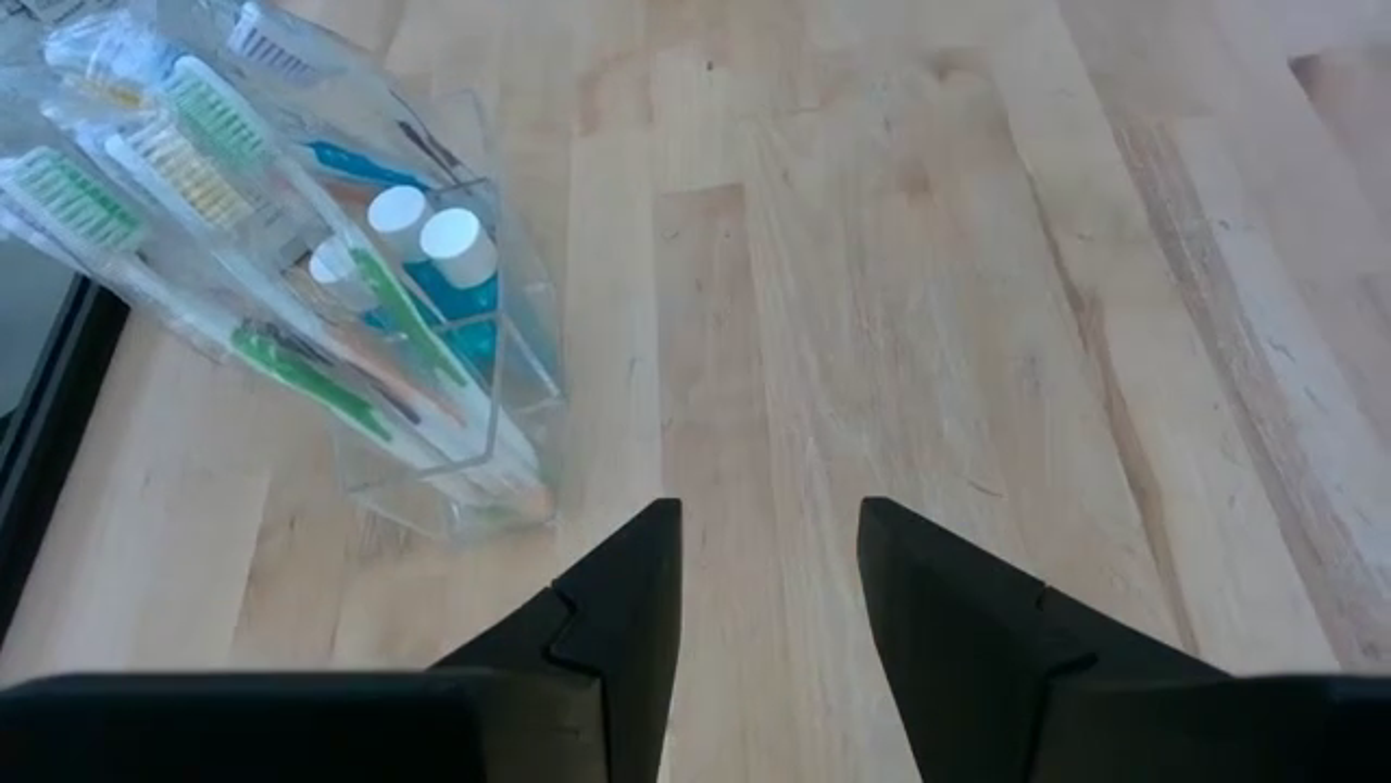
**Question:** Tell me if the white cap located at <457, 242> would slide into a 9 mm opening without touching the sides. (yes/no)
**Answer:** no

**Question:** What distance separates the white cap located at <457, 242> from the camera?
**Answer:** 254 mm

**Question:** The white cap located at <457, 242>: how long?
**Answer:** 30 mm

